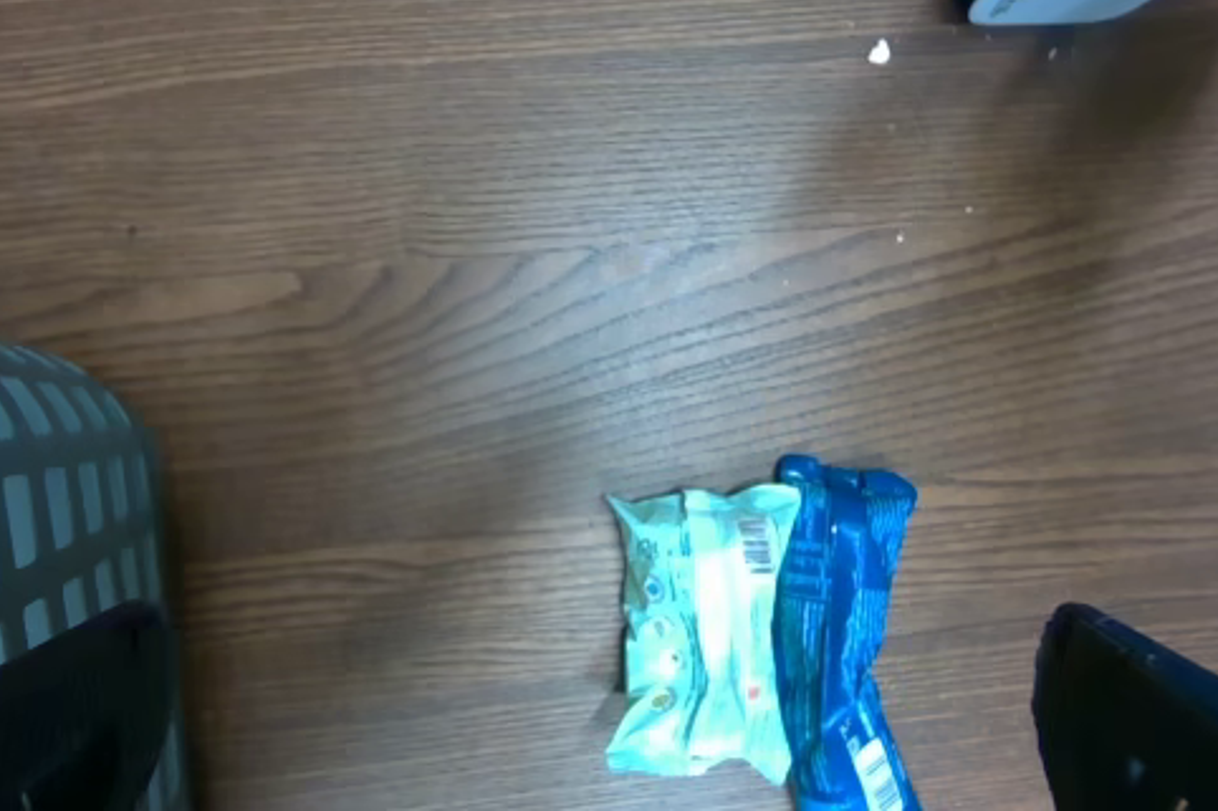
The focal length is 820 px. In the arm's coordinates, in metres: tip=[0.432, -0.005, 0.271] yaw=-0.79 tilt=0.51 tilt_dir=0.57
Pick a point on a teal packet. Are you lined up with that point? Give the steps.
Teal packet: pixel (703, 541)
Spot straight below the gripper: (518, 455)
Error right in the image: about 0.079 m
Error up in the image: about -0.034 m
Image right, in the arm's axes = (cos(yaw), sin(yaw)) = (cos(-0.79), sin(-0.79)) = (0.704, -0.710)
Image up, in the arm's axes = (-sin(yaw), cos(yaw)) = (0.710, 0.704)
Move = error right * image right + error up * image up = 0.079 * (0.704, -0.710) + (-0.034) * (0.710, 0.704) = (0.031, -0.080) m
New position = tip + move = (0.432, -0.005) + (0.031, -0.080) = (0.463, -0.085) m
Distance to move = sqrt(0.031^2 + (-0.080)^2) = 0.086 m
Lined up (within 0.02 m)? 0.086 >= 0.02, so no
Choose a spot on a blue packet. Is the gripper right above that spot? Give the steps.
Blue packet: pixel (827, 658)
Spot straight below the gripper: (518, 455)
Error right in the image: about 0.131 m
Error up in the image: about -0.084 m
Image right, in the arm's axes = (cos(yaw), sin(yaw)) = (cos(-0.79), sin(-0.79)) = (0.704, -0.710)
Image up, in the arm's axes = (-sin(yaw), cos(yaw)) = (0.710, 0.704)
Move = error right * image right + error up * image up = 0.131 * (0.704, -0.710) + (-0.084) * (0.710, 0.704) = (0.033, -0.152) m
New position = tip + move = (0.432, -0.005) + (0.033, -0.152) = (0.465, -0.157) m
Distance to move = sqrt(0.033^2 + (-0.152)^2) = 0.156 m
Lined up (within 0.02 m)? 0.156 >= 0.02, so no
